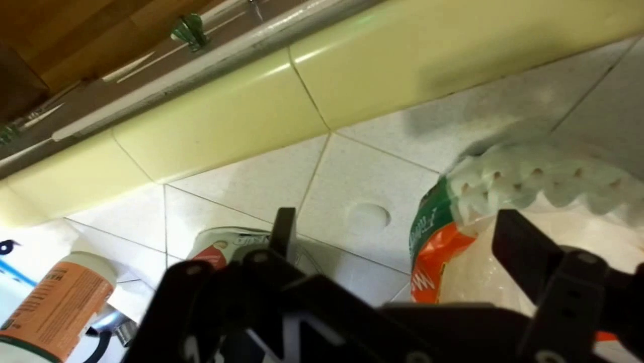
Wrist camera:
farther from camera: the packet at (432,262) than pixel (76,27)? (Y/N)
N

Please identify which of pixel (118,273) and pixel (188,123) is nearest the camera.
Pixel (188,123)

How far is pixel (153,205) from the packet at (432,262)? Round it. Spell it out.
Twenty-four centimetres

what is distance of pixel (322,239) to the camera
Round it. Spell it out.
Thirty-one centimetres

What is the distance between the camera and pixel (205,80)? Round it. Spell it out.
Twenty-three centimetres

